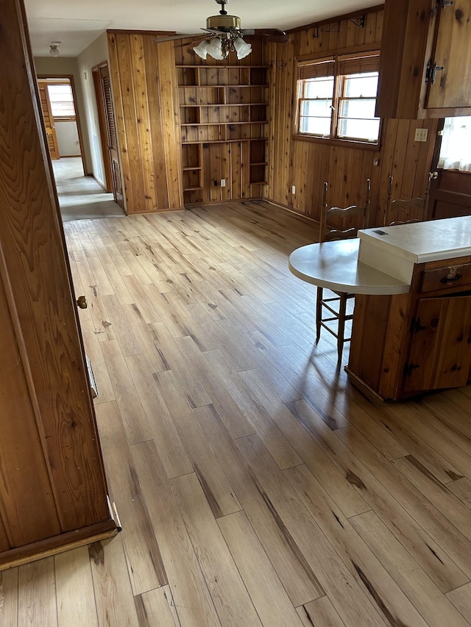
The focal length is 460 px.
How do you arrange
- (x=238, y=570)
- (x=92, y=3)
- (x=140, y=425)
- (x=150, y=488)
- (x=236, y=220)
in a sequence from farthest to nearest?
(x=236, y=220), (x=92, y=3), (x=140, y=425), (x=150, y=488), (x=238, y=570)

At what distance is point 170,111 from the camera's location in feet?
21.3

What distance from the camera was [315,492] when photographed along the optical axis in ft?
6.64

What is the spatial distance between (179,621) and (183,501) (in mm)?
509

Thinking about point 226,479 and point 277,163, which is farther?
point 277,163

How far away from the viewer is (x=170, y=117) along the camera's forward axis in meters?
6.53

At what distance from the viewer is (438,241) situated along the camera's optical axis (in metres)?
2.35

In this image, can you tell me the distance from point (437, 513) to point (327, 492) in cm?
45

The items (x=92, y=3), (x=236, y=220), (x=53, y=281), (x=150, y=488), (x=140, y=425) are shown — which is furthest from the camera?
(x=236, y=220)

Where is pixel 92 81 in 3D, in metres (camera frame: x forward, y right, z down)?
(7.73, -2.39, -3.89)

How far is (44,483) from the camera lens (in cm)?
166

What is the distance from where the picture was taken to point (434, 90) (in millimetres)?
1881

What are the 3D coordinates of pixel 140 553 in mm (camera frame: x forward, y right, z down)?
(1760, -363, 913)

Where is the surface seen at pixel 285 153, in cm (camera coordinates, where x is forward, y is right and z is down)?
(683, 75, -237)

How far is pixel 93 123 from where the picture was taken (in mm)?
8648

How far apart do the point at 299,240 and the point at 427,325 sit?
3.33 meters

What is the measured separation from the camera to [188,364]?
299 centimetres

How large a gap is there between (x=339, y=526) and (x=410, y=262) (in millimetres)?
1215

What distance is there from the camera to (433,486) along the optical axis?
6.67ft

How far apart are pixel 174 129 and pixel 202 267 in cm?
293

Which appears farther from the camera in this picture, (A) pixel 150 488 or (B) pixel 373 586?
(A) pixel 150 488

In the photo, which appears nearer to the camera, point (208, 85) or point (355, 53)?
point (355, 53)

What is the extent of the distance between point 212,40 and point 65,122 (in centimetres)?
1112
